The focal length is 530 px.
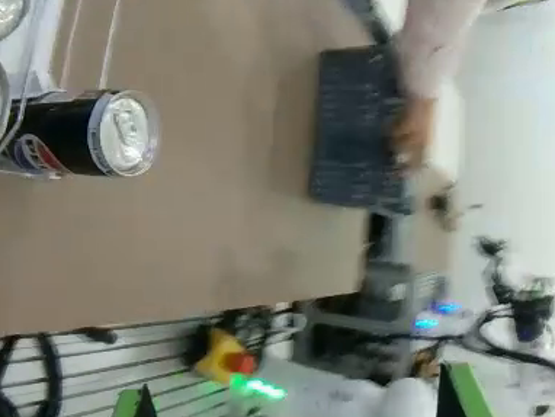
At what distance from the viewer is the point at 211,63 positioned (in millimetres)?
638

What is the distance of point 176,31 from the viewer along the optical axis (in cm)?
57.2

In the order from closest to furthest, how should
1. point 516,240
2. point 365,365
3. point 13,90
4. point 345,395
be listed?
point 13,90, point 345,395, point 365,365, point 516,240

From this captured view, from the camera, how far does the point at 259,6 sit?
2.384ft

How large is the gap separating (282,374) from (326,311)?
74.46 inches

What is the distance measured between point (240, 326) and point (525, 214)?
359.7 centimetres

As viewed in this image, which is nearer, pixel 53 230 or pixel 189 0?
pixel 53 230

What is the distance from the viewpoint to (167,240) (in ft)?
1.95

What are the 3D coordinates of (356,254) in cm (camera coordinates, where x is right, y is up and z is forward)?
(18.1, -10.6, 119.5)

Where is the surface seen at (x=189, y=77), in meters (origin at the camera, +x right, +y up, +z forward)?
(-0.103, 0.154, 0.602)

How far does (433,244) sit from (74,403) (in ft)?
8.22

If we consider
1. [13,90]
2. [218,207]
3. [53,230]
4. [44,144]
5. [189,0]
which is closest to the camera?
[44,144]

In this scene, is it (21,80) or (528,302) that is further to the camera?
(528,302)

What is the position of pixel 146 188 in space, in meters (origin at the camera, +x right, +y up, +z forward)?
(-0.141, 0.022, 0.555)

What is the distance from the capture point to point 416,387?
0.88m

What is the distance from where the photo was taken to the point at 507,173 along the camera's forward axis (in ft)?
13.33

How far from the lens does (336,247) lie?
107.7cm

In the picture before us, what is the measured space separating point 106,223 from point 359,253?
0.79 m

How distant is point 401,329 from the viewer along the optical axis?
2516 millimetres

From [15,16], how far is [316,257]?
0.80 metres

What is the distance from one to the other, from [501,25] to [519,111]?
33.26 inches

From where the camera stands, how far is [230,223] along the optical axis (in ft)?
2.34
